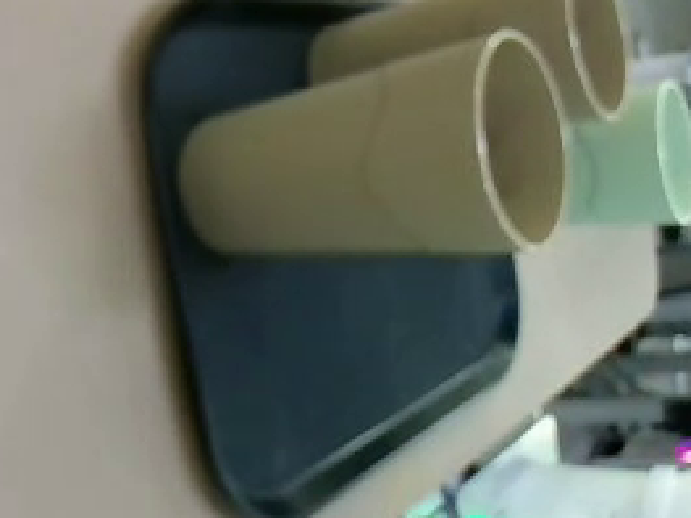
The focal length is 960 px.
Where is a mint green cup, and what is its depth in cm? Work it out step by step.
Position in the image: (637, 172)
Edge pixels: (633, 90), (633, 222)
Span in pixels = 222 − 90 = 132 px
Actual span ≈ 7.8 cm
Depth = focal length × actual span ÷ span in pixels = 960 × 7.8 ÷ 132 = 56.7 cm
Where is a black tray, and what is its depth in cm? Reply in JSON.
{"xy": [321, 361], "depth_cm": 50.8}
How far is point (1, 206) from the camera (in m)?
0.357
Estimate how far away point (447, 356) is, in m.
0.618
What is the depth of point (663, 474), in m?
0.903
